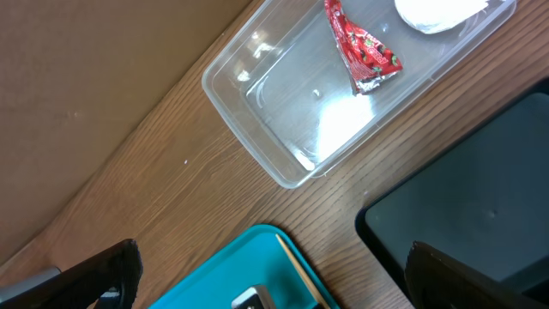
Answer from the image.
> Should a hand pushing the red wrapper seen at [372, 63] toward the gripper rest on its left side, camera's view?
no
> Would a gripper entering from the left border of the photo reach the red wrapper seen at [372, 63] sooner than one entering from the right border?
no
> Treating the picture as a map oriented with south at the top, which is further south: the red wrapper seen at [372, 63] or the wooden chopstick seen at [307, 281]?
the red wrapper
